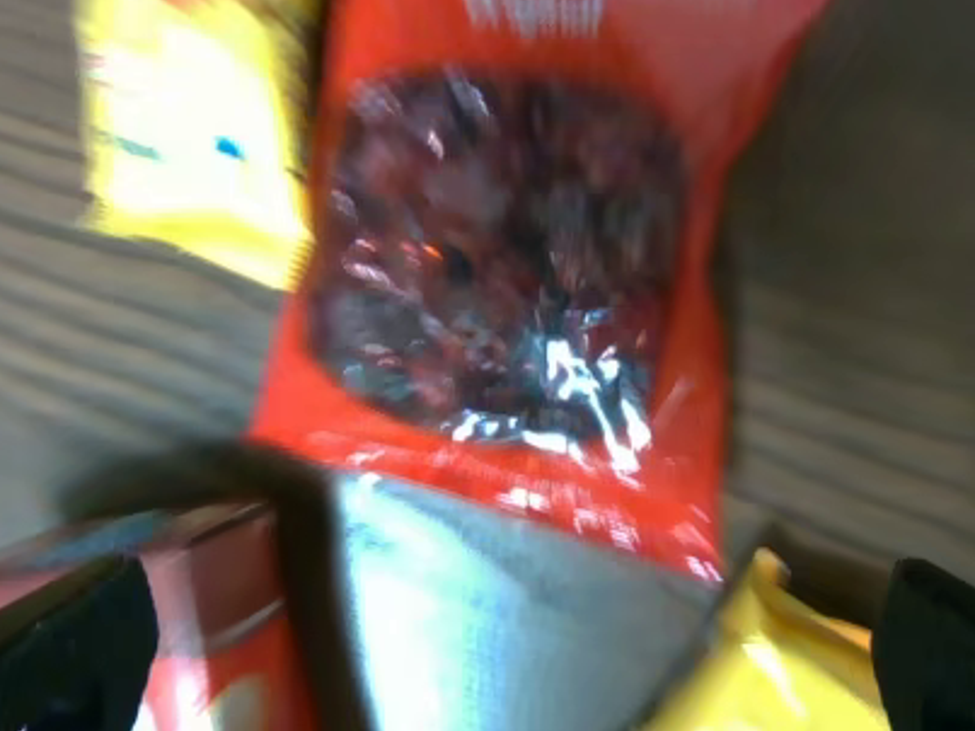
1. In image pixel coordinates, with x growing rightward, does the yellow packet at (x=777, y=695) have a smaller x value than the red snack packet at (x=574, y=20)?
no
2. Sliding the yellow packet at (x=777, y=695) away from the red snack packet at (x=574, y=20)? Push it left or right, as the camera sees it?
right
3. Cropping slivers off the image's upper edge, which object is lost sooner, the yellow packet at (x=777, y=695) or the red snack packet at (x=574, y=20)?
the red snack packet
4. Suppose a haze effect is added that grows stronger toward the top of the picture; which of the yellow packet at (x=777, y=695) or the red snack packet at (x=574, y=20) looks hazier?
the red snack packet
